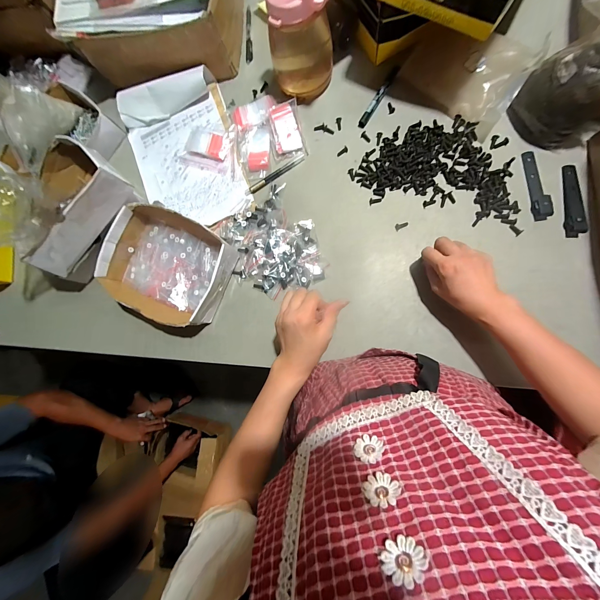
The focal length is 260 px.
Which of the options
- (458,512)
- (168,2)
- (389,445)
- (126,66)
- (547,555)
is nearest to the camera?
(547,555)

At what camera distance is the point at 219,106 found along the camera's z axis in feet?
1.855

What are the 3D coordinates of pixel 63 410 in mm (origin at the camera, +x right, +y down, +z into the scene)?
(-893, 415, 990)

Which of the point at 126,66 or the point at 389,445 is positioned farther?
the point at 126,66

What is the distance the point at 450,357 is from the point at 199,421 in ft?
4.486

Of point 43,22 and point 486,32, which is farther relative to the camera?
point 43,22

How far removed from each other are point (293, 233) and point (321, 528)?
0.429 metres

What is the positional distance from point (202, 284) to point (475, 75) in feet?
2.067

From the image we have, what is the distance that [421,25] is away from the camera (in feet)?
1.489

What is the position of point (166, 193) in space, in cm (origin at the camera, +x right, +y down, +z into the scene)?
(-28.4, -22.8, 56.0)

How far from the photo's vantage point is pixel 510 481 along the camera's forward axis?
0.586 feet

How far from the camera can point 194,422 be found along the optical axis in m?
1.398

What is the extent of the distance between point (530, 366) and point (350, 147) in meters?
0.473

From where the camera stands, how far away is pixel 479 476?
0.189 metres

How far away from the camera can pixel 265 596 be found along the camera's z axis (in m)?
0.186

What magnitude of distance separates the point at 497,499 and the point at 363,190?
1.578 ft

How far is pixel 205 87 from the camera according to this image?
549 mm

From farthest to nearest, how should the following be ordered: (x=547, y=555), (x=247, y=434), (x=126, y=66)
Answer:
(x=126, y=66) > (x=247, y=434) > (x=547, y=555)

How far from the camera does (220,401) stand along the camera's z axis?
1463 mm

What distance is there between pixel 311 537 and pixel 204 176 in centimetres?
60.4

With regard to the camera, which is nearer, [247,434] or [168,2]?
[247,434]

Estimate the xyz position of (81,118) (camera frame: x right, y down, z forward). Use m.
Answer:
(-0.481, -0.400, 0.580)

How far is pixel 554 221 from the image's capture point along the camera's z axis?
450mm
